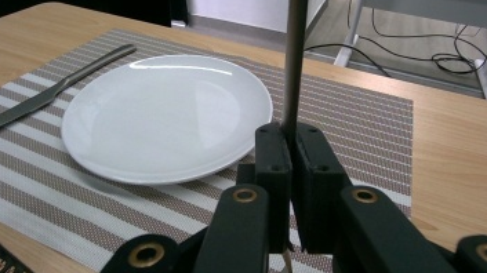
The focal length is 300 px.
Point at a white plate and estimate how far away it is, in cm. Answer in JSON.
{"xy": [162, 120], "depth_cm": 30.4}
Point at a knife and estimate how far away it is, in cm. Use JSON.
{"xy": [44, 98], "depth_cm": 32.2}
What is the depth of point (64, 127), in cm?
27.1
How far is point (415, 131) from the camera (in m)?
0.313
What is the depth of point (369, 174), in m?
0.268
